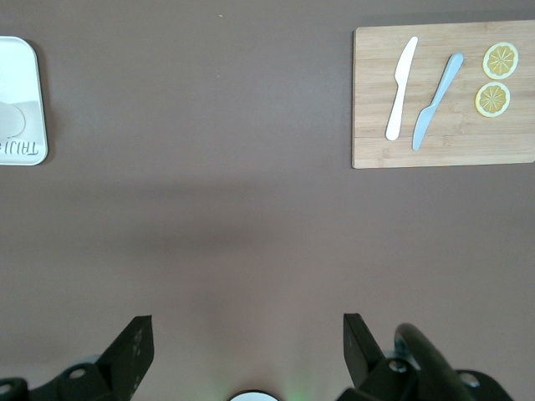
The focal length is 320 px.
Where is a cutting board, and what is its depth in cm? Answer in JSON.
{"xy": [461, 137], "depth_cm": 58.5}
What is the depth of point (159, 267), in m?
0.644
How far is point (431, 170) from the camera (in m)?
0.603
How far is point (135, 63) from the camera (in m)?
0.568
